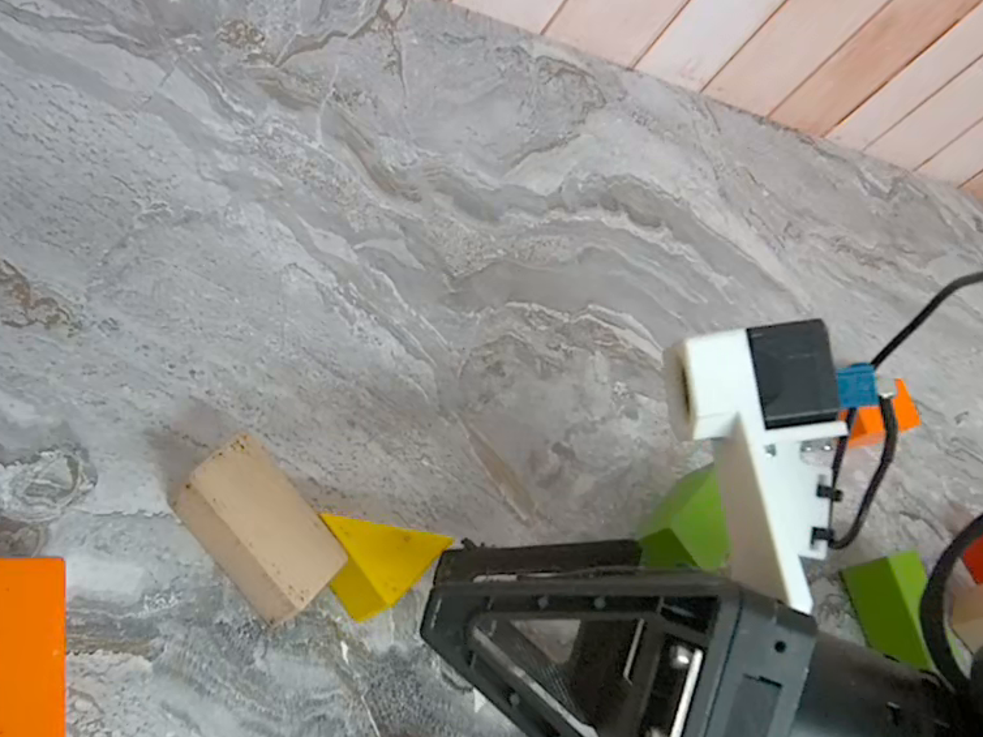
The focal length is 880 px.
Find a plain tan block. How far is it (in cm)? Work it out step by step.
Location: (243, 505)
Edges: (204, 462), (314, 595)
Size in pixels = sqrt((314 - 204)^2 + (595 - 462)^2) = 173 px
Actual size: about 5.7 cm
Depth = focal length * actual size / size in pixels = 880 * 5.7 / 173 = 29.0 cm
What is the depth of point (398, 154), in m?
0.44
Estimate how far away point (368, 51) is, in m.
0.46
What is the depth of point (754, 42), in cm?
58.0
